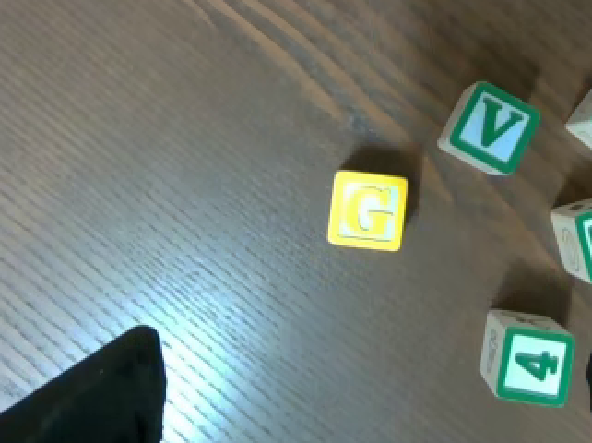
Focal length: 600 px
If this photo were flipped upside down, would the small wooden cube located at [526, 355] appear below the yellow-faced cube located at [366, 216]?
No.

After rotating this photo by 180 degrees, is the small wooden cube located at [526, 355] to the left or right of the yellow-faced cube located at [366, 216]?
Left.

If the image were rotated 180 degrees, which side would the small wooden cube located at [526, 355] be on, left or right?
Left.

